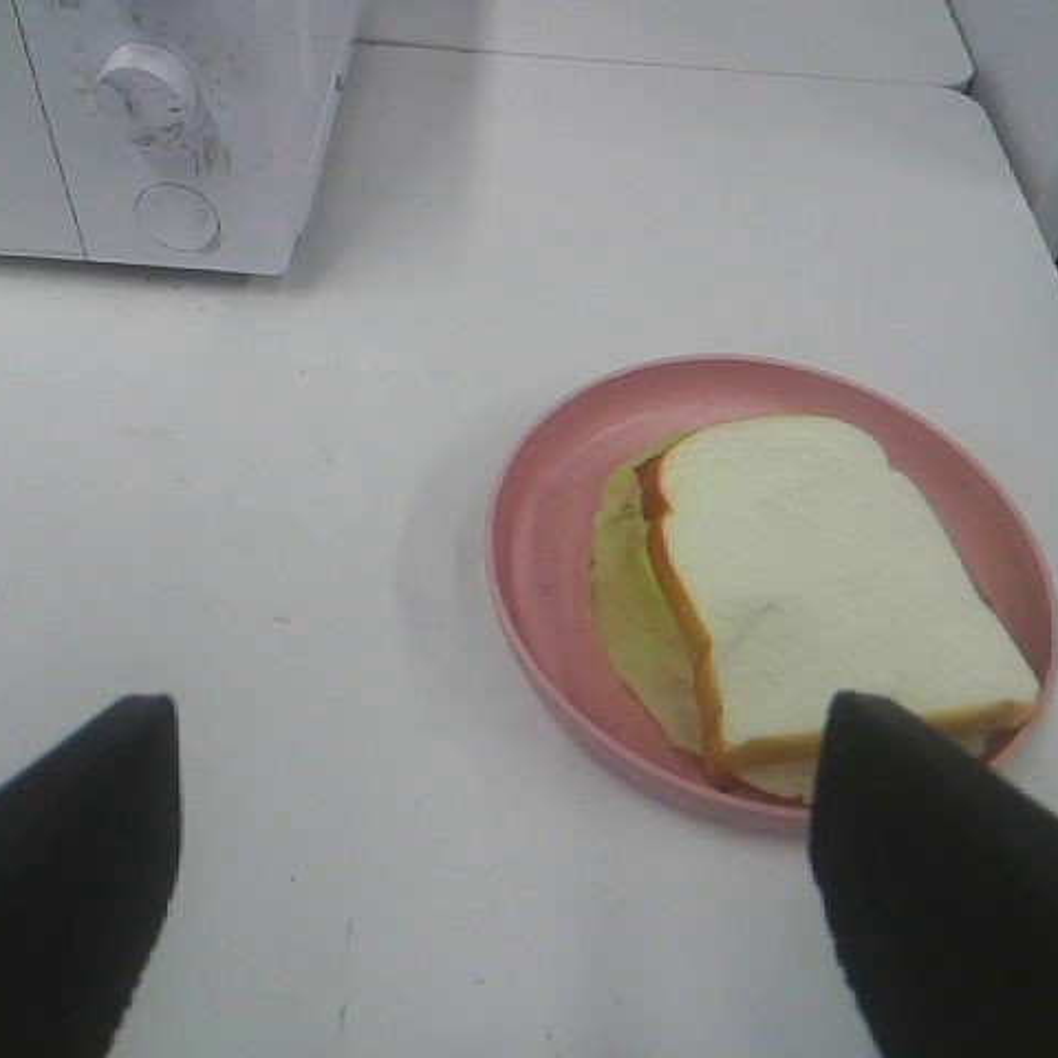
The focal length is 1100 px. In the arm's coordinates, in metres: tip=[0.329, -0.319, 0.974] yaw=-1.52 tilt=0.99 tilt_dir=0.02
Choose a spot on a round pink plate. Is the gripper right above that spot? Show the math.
Round pink plate: pixel (538, 552)
Where the gripper would land: below the picture
Error right in the picture: about 0.036 m
Error up in the picture: about 0.186 m
Picture right, in the arm's axes = (cos(yaw), sin(yaw)) = (cos(-1.52), sin(-1.52)) = (0.051, -0.999)
Picture up, in the arm's axes = (-sin(yaw), cos(yaw)) = (0.999, 0.051)
Move = error right * picture right + error up * picture up = 0.036 * (0.051, -0.999) + 0.186 * (0.999, 0.051) = (0.188, -0.026) m
Goal = tip + move = (0.329, -0.319) + (0.188, -0.026) = (0.517, -0.345) m
Length of the move = sqrt(0.188^2 + (-0.026)^2) = 0.190 m
Lined up (within 0.02 m)? 0.190 >= 0.02, so no
